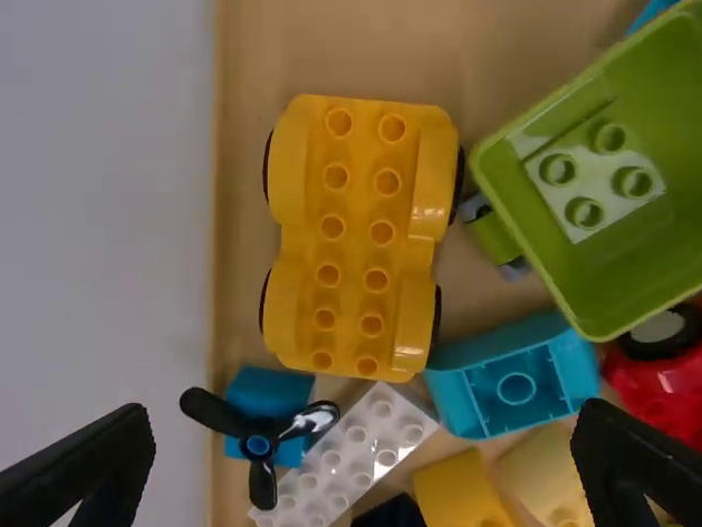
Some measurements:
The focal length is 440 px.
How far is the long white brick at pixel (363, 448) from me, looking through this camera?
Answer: around 18.4 centimeters
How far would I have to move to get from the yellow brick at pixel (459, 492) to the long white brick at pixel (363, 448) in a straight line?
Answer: around 4.4 centimeters
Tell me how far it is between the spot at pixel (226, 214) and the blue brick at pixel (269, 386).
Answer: around 7.2 centimeters
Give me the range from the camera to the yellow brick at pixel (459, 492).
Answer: around 18.0 centimeters
